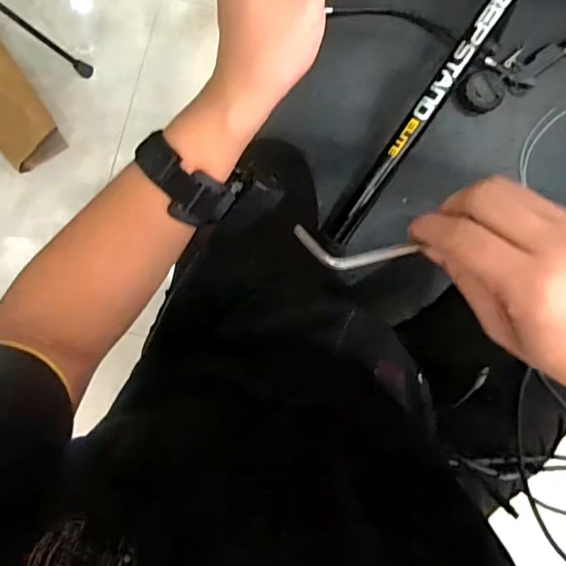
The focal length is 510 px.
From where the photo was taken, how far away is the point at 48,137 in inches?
32.98

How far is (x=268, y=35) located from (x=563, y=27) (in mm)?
827

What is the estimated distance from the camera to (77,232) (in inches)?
13.02

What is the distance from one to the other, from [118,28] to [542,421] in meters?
0.87

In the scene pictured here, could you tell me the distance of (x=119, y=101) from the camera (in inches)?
34.62

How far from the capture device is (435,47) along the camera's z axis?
882 millimetres

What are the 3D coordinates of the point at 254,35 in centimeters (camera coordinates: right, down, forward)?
(-1.6, -13.8, 26.3)

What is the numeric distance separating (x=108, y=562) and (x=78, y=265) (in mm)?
178

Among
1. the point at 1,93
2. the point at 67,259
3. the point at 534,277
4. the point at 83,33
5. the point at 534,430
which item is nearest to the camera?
the point at 534,277

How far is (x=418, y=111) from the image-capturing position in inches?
30.11

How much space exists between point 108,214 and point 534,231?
0.818ft

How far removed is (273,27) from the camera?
0.851ft

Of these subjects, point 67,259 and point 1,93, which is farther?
point 1,93

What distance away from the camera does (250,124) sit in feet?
0.98

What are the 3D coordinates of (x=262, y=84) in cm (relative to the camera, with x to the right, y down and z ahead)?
(-1.2, -11.6, 27.8)

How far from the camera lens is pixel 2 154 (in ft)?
2.70

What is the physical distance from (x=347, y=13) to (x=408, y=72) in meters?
0.16

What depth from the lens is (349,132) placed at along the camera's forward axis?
0.91m

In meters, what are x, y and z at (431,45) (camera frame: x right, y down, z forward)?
(0.272, -0.437, 0.879)

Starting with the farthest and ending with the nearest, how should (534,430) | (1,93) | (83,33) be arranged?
(83,33) > (1,93) > (534,430)

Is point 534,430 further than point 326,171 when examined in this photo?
No

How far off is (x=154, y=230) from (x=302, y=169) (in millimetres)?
449

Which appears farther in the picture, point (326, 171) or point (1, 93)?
point (326, 171)
